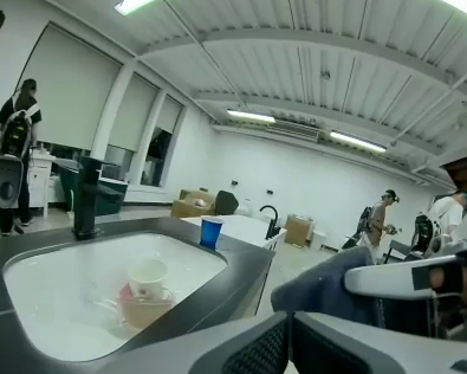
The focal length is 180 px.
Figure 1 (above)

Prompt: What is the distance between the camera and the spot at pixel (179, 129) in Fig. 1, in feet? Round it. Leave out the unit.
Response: 16

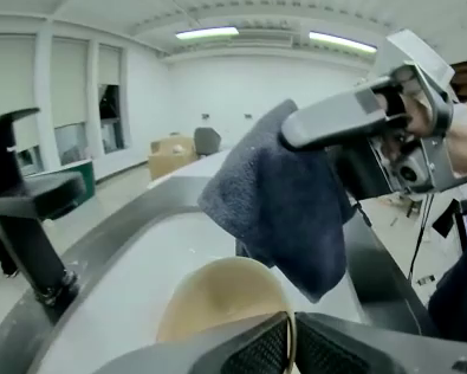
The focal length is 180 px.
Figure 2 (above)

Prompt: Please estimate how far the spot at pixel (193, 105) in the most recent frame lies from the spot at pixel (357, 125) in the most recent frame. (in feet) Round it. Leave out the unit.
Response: 18

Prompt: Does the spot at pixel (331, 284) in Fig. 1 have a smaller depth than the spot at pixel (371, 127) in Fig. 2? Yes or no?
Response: No

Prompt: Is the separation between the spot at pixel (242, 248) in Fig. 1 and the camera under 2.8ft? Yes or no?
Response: Yes

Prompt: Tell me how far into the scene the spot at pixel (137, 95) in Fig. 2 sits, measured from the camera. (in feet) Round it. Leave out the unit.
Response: 13

